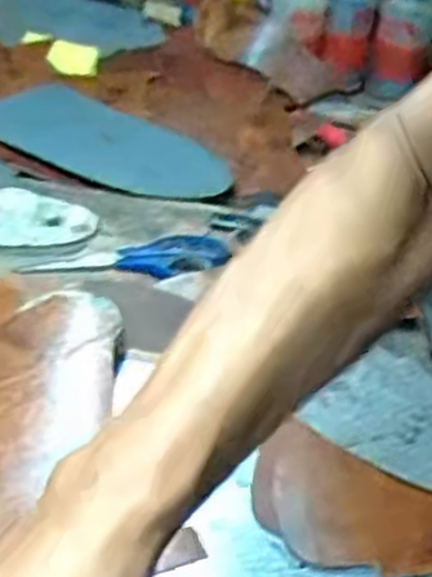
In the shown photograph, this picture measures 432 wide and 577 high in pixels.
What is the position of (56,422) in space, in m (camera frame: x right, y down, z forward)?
(-0.096, 0.080, 0.504)

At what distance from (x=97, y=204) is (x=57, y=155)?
4.71 inches

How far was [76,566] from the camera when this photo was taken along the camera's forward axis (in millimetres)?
284

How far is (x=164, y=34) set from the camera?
115.4 centimetres

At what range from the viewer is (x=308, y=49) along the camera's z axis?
106.7 cm

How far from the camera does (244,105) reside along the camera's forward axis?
0.977 metres

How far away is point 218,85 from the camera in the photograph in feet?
3.353

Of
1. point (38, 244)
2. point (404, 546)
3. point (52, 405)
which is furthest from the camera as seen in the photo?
point (38, 244)

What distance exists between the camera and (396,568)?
0.448 meters

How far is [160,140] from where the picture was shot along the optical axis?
94.6 cm

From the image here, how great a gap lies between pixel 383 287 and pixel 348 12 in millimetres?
815

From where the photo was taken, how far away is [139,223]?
30.60 inches

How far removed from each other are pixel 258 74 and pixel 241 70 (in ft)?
0.072

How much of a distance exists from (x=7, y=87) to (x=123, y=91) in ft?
0.472

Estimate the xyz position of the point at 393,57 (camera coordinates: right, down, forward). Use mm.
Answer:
(243, -316, 1137)

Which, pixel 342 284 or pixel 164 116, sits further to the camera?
pixel 164 116

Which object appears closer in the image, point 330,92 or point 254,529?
point 254,529

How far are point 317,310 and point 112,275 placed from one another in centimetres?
36.7

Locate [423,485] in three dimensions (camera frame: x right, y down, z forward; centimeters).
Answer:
(12.0, 11.3, 48.8)

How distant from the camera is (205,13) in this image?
1.155 metres

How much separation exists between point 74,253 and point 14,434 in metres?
0.257

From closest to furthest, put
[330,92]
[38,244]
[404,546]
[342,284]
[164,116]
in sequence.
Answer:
[342,284], [404,546], [38,244], [164,116], [330,92]
